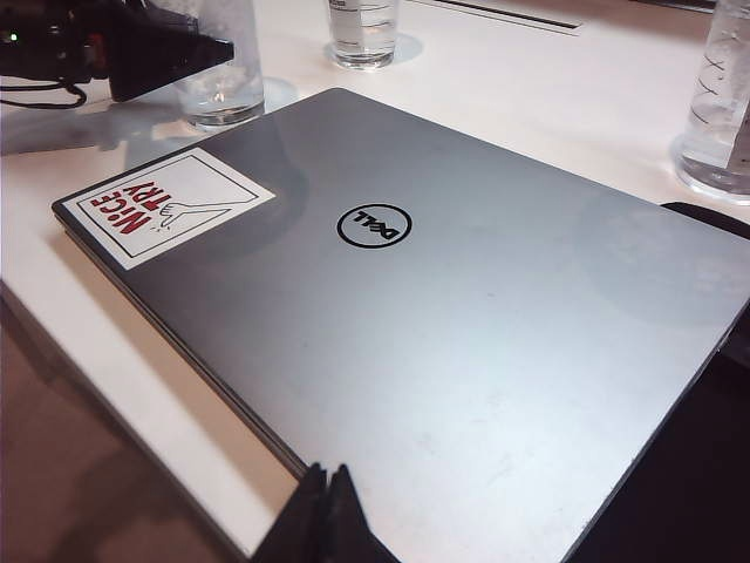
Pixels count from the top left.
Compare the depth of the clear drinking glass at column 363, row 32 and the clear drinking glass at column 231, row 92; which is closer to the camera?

the clear drinking glass at column 231, row 92

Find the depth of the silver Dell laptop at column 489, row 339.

approx. 22.0 centimetres

